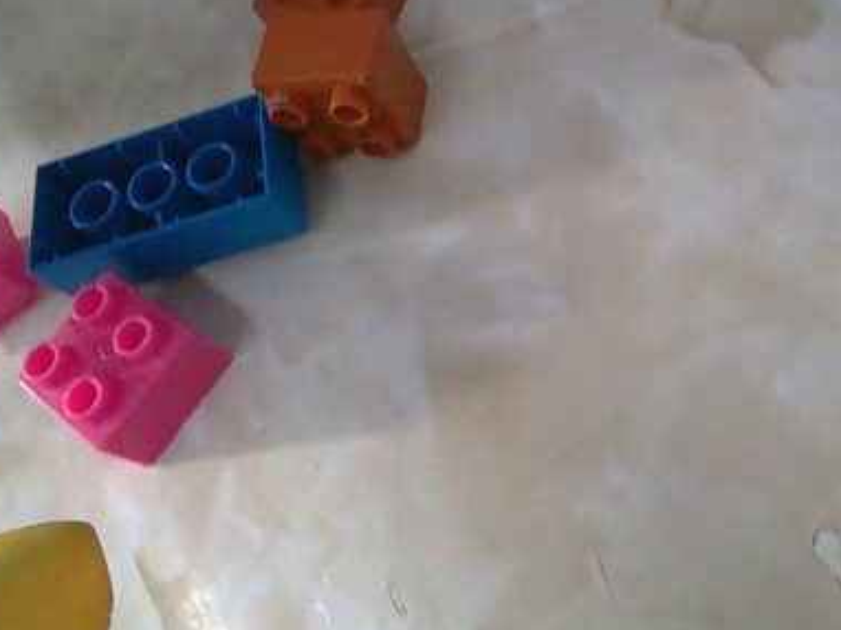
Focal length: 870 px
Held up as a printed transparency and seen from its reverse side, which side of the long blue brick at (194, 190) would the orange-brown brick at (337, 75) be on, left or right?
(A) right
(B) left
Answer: (B)
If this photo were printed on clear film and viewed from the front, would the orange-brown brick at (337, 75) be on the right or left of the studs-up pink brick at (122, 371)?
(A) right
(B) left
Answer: (A)
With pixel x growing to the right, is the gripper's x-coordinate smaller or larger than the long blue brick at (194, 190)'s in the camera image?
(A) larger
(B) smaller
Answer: (A)
